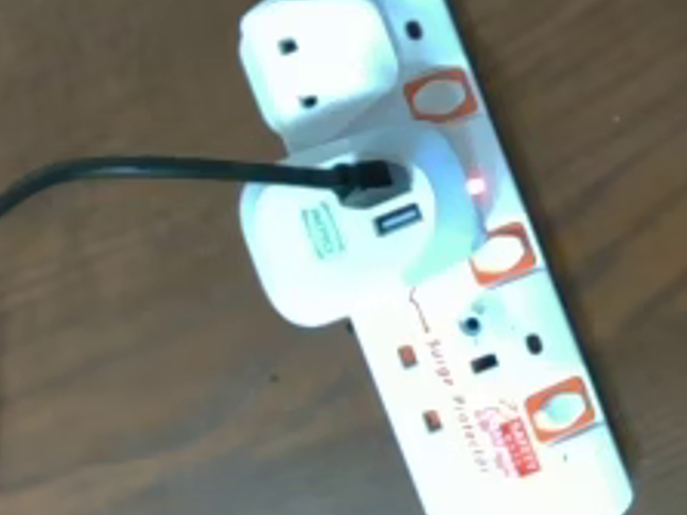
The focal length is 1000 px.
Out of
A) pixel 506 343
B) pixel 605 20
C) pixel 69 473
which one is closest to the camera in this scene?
pixel 506 343

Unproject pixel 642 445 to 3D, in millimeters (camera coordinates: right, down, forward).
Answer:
(104, 65, 334)

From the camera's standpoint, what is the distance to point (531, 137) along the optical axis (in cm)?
34.2

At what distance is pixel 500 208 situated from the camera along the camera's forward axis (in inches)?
12.78

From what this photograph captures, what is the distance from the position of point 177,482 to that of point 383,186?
0.14 meters

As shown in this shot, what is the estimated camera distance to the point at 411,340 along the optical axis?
0.32 m

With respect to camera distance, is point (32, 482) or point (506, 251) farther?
point (32, 482)

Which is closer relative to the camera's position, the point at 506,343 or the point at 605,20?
the point at 506,343

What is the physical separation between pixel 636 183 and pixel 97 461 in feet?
0.69

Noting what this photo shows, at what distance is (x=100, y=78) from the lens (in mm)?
371

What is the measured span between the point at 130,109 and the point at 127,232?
0.141 feet

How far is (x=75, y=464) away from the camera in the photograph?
14.64 inches

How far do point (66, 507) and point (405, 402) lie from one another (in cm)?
13.1

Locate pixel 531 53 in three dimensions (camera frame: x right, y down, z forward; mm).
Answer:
(66, -71, 342)

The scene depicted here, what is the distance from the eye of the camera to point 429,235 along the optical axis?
28.9 cm

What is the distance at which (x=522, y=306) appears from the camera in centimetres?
31.9

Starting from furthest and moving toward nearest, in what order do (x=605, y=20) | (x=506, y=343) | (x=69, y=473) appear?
1. (x=69, y=473)
2. (x=605, y=20)
3. (x=506, y=343)

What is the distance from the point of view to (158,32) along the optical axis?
0.37 metres

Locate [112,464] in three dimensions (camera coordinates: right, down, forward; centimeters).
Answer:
(-7.8, 7.2, 36.9)

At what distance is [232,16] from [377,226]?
11.3 centimetres

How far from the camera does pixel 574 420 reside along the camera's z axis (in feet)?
1.03

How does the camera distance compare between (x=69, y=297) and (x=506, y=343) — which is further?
(x=69, y=297)

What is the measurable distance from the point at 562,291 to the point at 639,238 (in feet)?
0.11
